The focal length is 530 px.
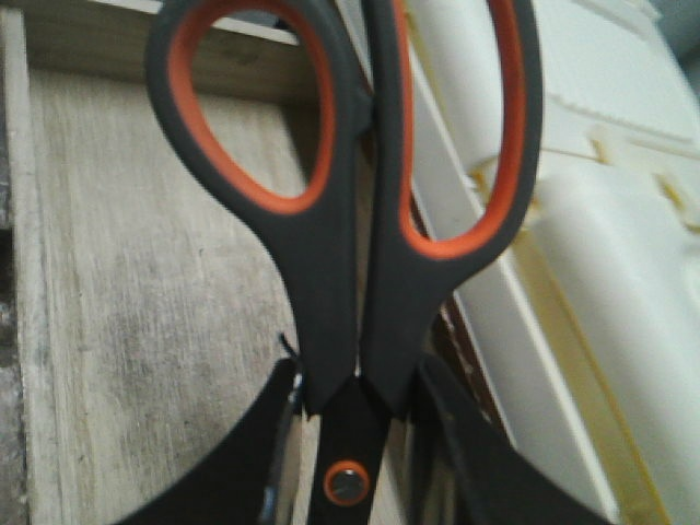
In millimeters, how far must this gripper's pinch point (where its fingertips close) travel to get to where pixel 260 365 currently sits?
152

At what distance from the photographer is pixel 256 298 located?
0.907ft

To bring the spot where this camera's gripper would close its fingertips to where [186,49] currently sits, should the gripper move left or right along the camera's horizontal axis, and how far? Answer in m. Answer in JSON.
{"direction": "left", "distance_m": 0.027}

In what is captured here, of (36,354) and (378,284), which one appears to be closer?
(378,284)

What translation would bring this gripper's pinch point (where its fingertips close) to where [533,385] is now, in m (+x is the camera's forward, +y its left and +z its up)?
(0.077, -0.064, -0.017)

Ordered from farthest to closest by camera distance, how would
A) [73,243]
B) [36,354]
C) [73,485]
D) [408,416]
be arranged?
[73,243] > [73,485] > [36,354] > [408,416]

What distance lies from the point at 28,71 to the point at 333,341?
0.254 metres

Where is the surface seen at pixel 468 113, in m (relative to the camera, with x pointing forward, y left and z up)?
(0.222, -0.047, 0.057)

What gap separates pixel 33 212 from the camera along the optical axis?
7.58 inches

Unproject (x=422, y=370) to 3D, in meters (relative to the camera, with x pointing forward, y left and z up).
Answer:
(0.101, -0.013, -0.023)

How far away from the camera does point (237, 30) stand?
294 millimetres

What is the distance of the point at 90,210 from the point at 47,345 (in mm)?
92

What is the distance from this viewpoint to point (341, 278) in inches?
3.75

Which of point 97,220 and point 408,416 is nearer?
point 408,416

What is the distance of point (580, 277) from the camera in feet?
0.614

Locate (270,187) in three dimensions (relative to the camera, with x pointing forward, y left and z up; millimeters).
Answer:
(317, 50, 38)

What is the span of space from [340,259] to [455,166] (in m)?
0.140

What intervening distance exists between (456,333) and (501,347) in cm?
1.7

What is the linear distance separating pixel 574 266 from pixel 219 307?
16.3 cm

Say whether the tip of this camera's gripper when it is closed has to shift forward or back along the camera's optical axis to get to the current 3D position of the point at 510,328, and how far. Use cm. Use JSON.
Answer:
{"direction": "forward", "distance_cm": 8.5}

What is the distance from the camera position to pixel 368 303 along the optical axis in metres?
0.098

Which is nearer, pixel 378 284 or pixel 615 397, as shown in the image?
pixel 378 284

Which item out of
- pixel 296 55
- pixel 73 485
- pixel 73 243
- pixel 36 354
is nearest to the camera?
pixel 36 354

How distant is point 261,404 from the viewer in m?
0.094

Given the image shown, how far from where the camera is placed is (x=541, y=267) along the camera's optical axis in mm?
198

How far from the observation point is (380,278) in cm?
9.6

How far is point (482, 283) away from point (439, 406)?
0.421 feet
